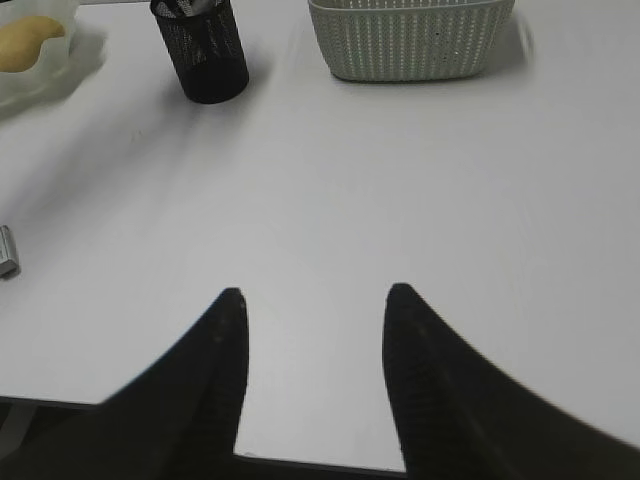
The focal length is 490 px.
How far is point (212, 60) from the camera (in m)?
0.491
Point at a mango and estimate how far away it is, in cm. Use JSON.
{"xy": [25, 40], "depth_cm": 56.7}
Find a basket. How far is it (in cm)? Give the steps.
Pixel: (410, 40)
Opposite edges: (317, 41), (494, 41)
Span in the image = 494 - 317 = 177 px
True span ~ 16.7 cm
Depth = focal length * true span / span in the image = 490 * 16.7 / 177 = 46.2 cm
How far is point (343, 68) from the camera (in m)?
0.501
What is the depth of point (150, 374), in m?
0.081
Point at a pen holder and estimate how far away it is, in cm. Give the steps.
Pixel: (204, 50)
Opposite edges: (170, 55), (238, 37)
Span in the image = sqrt((238 - 170)**2 + (55 - 37)**2) = 70 px
True span ~ 7.0 cm
Depth = focal length * true span / span in the image = 490 * 7.0 / 70 = 49.0 cm
